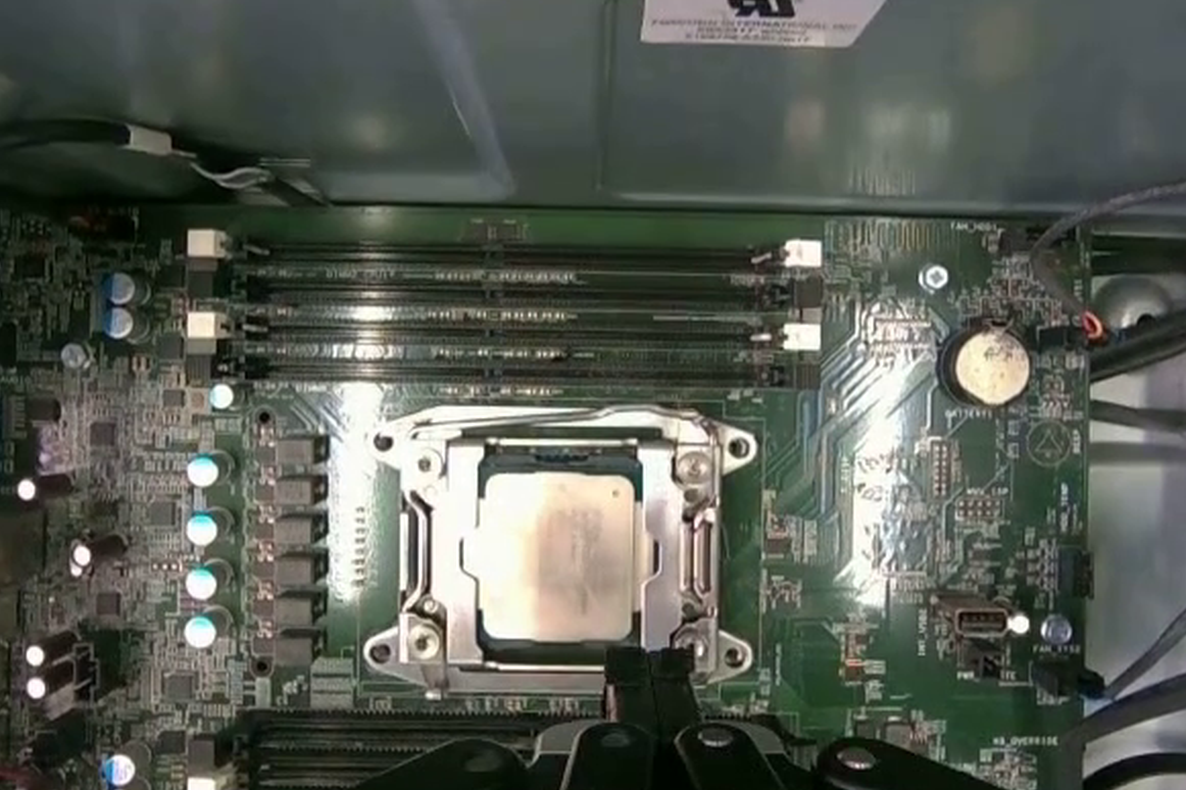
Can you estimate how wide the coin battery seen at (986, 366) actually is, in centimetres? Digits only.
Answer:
2.4
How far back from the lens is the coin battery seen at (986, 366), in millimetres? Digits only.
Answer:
211
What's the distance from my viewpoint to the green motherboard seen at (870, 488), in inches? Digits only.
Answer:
8.5
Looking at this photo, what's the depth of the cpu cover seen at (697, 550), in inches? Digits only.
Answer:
8.2
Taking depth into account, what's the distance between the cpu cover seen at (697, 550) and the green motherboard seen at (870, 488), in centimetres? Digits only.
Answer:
5.0
